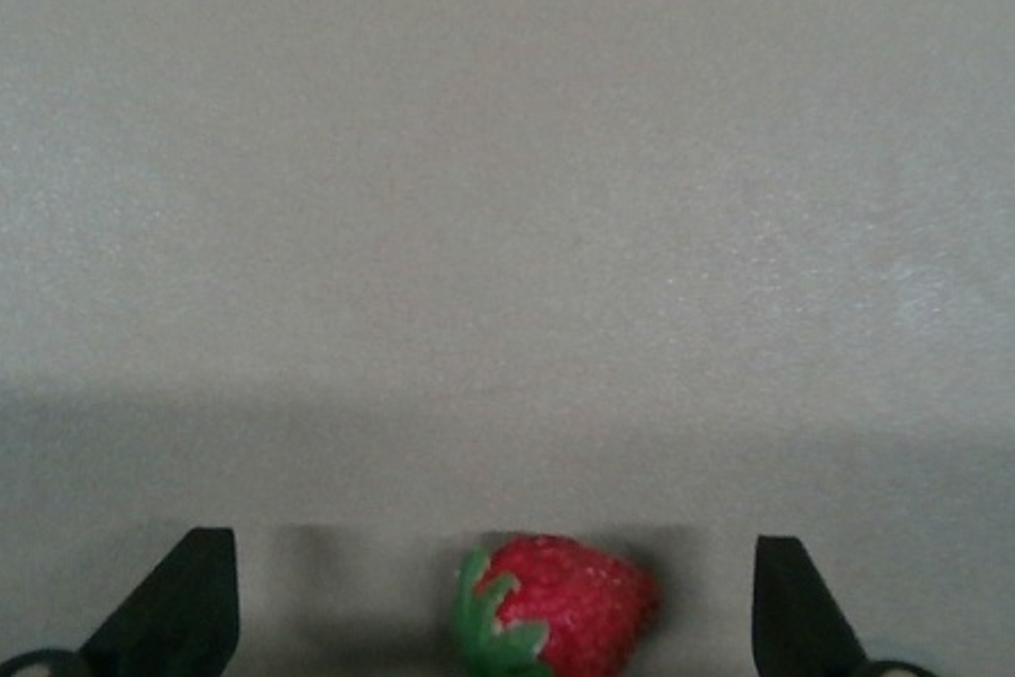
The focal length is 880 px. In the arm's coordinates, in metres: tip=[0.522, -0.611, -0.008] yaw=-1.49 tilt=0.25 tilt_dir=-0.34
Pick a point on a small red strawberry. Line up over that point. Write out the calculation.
Small red strawberry: pixel (552, 612)
Spot straight below the gripper: (496, 585)
Error right in the picture ~ 0.009 m
Error up in the picture ~ -0.001 m
Picture right, in the arm's axes = (cos(yaw), sin(yaw)) = (cos(-1.49), sin(-1.49)) = (0.081, -0.997)
Picture up, in the arm's axes = (-sin(yaw), cos(yaw)) = (0.997, 0.081)
Move = error right * picture right + error up * picture up = 0.009 * (0.081, -0.997) + (-0.001) * (0.997, 0.081) = (0.000, -0.009) m
New position = tip + move = (0.522, -0.611) + (0.000, -0.009) = (0.522, -0.620) m
Length of the move = sqrt(0.000**2 + (-0.009)**2) = 0.009 m
Already lined up (within 0.02 m)? 0.009 < 0.02, so yes
